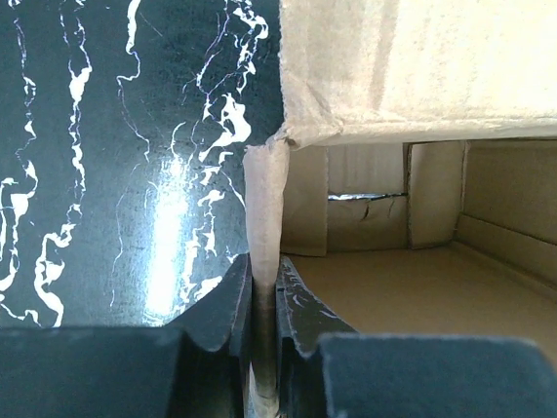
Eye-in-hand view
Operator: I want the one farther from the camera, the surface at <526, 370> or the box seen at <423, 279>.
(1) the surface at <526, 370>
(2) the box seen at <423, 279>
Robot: 2
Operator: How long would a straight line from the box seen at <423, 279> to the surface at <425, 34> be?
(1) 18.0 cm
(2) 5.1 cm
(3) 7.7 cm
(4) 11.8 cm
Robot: 1
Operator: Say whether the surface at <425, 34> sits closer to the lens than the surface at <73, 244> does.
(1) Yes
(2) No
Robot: 1
